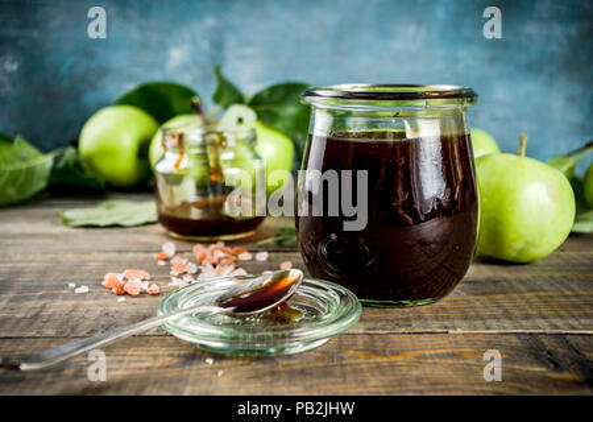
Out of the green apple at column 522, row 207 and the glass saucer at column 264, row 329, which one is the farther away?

the green apple

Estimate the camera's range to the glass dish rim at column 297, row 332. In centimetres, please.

about 36.8 centimetres

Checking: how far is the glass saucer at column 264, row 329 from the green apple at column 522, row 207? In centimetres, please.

about 16.1 centimetres

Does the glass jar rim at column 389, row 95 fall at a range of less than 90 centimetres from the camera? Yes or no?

yes

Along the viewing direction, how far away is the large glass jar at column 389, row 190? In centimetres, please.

about 40.3 centimetres

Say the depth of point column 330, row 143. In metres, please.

about 0.415 metres

